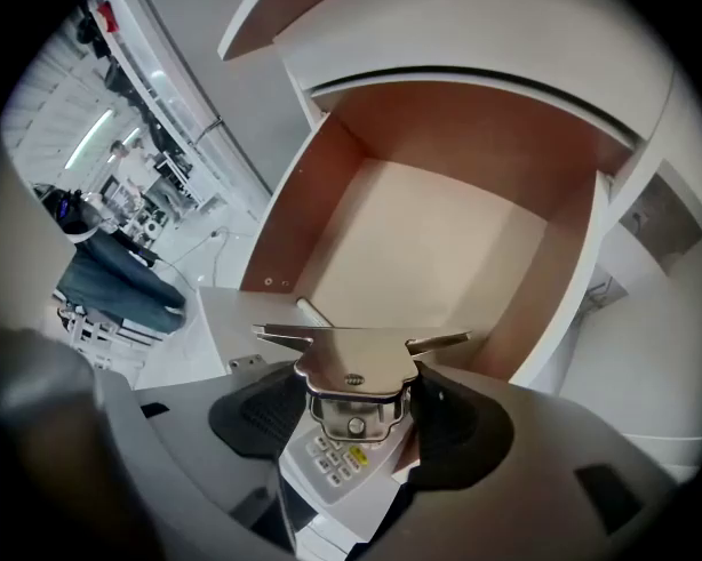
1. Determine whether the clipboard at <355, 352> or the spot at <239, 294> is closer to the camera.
the clipboard at <355, 352>
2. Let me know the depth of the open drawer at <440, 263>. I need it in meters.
about 0.179 m
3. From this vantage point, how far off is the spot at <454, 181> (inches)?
about 6.8 in
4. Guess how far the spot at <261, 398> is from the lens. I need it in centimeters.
about 5.7 cm
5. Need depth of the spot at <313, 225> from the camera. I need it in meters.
about 0.254 m
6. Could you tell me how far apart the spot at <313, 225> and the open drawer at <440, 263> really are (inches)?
about 7.3 in
